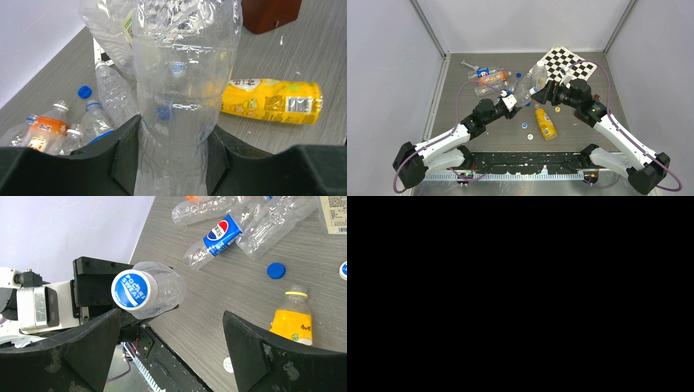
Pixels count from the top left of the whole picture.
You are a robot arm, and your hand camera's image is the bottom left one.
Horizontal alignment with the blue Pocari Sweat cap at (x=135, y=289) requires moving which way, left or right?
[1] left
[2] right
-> [1]
